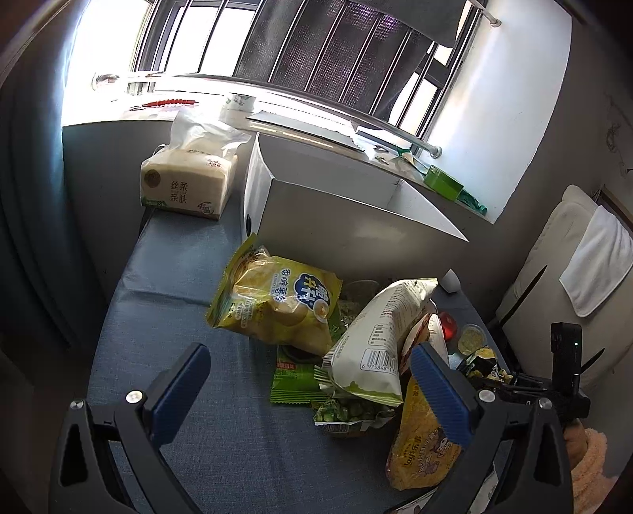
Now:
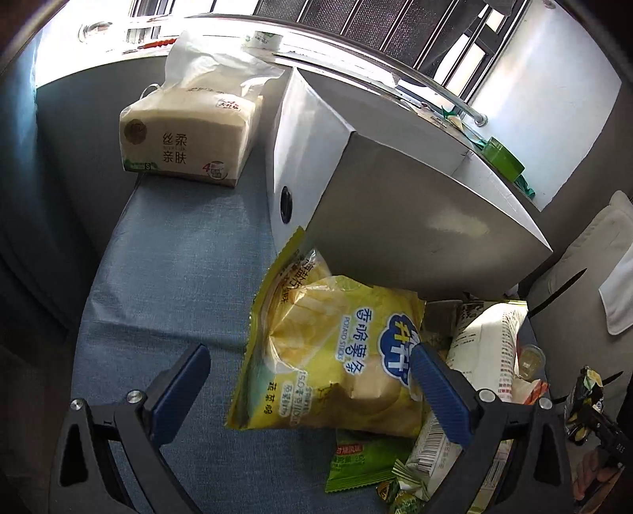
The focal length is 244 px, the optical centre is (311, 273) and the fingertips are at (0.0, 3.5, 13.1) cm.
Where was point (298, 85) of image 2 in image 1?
[256, 149]
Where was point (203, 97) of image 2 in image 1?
[198, 158]
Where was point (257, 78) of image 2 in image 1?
[232, 143]
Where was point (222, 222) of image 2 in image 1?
[210, 241]
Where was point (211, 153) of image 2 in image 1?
[203, 196]
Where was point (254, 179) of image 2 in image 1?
[232, 214]
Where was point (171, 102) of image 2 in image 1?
[177, 160]
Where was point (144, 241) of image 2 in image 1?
[158, 250]
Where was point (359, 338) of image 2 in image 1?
[283, 284]
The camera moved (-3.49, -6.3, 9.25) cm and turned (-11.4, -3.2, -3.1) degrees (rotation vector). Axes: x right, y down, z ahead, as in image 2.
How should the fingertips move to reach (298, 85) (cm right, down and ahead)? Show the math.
In image 1: (256, 149)
Lens distortion: too large to triangulate
Depth ≈ 14.7 cm
Right of the camera ≈ -1.0 cm
Down from the camera ≈ -14.5 cm
Offset = (right, down, depth) − fingertips = (-1.0, -14.5, 14.7) − (0.0, 3.5, 13.1) = (-1.0, -18.0, 1.6) cm
Between the fingers? no
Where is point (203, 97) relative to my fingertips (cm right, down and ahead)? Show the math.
In image 1: (198, 158)
Lens distortion: too large to triangulate
Depth ≈ 16.0 cm
Right of the camera ≈ -9.6 cm
Down from the camera ≈ -15.8 cm
Offset = (right, down, depth) − fingertips = (-9.6, -15.8, 16.0) − (0.0, 3.5, 13.1) = (-9.6, -19.3, 2.9) cm
Between the fingers? no
